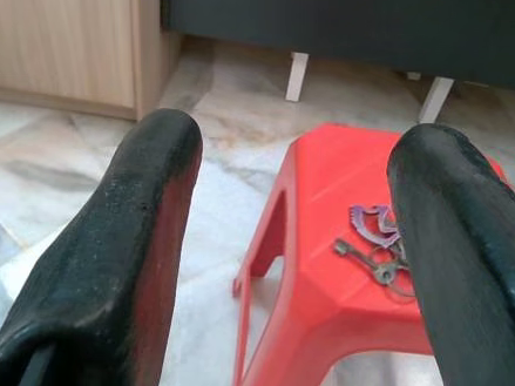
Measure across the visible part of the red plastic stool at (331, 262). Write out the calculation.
True size ≈ 28.8 cm
Endpoints: (331, 124), (331, 366)
Apparent size = 366 − 124 = 242 px
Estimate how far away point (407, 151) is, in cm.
9.7
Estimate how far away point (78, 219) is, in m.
0.066
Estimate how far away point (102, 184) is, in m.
0.074
